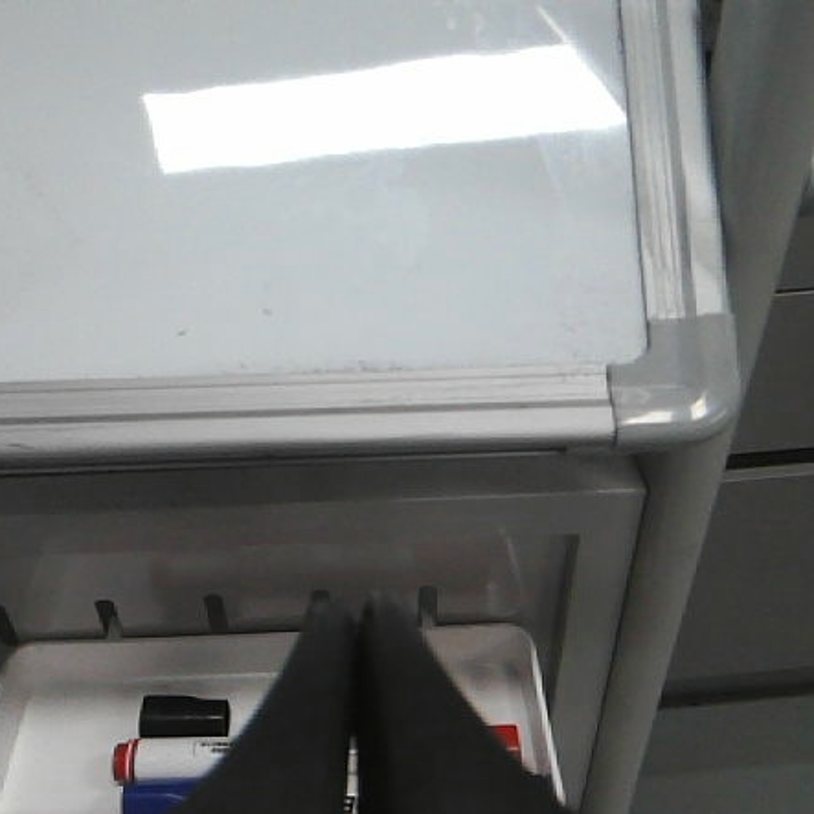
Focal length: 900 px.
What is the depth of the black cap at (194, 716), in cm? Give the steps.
Physical size ≈ 3.3 cm
Edges: (140, 716), (228, 716)
Size in pixels = 228 − 140 = 88 px
Depth = focal length × physical size ÷ size in pixels = 900 × 3.3 ÷ 88 = 33.8 cm
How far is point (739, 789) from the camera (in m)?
1.094
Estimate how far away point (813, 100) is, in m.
0.207
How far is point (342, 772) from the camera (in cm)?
7.6
